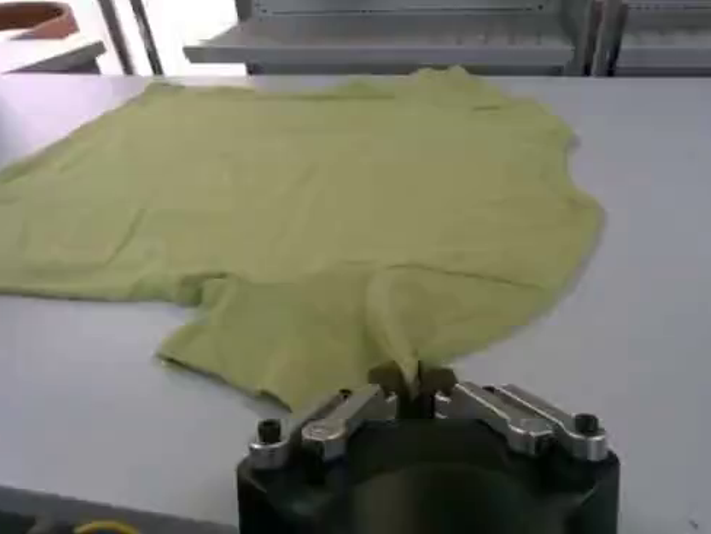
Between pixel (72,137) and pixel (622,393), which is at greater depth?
Pixel (72,137).
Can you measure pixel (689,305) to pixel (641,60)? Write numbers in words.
Eighty-nine centimetres.
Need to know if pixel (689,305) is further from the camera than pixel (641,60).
Nope.
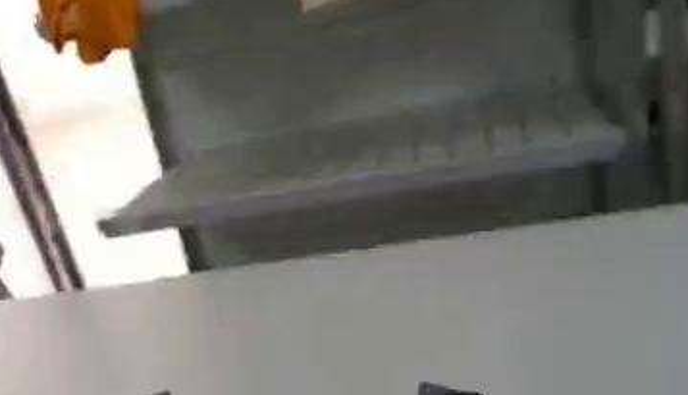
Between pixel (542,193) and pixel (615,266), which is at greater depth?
Pixel (542,193).
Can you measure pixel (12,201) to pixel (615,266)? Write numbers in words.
One hundred ninety-seven centimetres.
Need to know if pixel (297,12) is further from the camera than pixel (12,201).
Nope.
